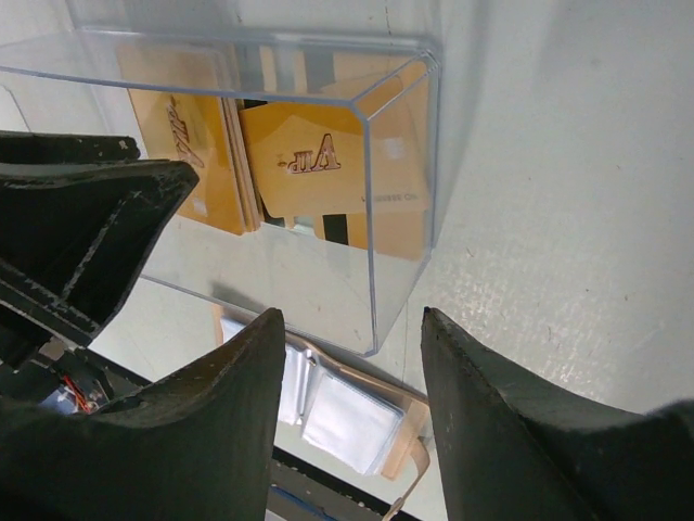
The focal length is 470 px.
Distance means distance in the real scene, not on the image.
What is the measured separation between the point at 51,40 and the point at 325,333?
0.719 feet

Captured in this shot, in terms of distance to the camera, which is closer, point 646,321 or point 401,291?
point 646,321

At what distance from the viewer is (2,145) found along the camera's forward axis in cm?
18.9

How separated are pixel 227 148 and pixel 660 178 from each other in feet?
0.554

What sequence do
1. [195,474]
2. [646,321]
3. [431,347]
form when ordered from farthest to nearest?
1. [646,321]
2. [431,347]
3. [195,474]

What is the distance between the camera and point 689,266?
160 mm

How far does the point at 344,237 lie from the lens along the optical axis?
22.2 cm

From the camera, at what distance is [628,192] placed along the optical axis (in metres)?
0.156

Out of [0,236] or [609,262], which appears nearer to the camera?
[0,236]

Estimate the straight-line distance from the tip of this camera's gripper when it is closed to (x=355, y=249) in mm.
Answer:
84

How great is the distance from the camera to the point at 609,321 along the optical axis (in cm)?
18.7

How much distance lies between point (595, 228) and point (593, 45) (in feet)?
0.208

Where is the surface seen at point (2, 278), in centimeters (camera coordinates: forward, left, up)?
(13.7, 10.1, -0.5)

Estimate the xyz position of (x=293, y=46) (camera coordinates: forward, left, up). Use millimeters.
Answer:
(183, 21, 84)

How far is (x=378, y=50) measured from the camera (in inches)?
6.63

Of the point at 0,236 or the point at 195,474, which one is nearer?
the point at 195,474

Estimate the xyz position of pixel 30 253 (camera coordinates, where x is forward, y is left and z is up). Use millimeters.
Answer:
(152, 103, 2)

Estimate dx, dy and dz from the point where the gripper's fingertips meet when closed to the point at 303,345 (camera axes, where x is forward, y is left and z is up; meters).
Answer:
(0.149, 0.030, -0.037)

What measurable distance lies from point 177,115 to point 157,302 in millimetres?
191

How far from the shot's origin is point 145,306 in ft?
1.231

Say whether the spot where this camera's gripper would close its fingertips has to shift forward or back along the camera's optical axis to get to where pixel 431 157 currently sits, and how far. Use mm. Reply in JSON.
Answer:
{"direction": "forward", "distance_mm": 31}

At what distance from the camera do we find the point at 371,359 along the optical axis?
10.85 inches

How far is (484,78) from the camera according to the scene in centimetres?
15.7

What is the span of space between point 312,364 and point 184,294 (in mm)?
108

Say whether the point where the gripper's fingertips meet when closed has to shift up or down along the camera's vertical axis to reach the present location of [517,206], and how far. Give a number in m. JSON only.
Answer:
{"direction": "up", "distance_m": 0.038}

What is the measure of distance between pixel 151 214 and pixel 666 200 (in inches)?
7.38

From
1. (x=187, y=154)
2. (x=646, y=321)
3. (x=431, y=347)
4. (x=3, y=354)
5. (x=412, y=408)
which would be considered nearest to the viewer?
(x=431, y=347)
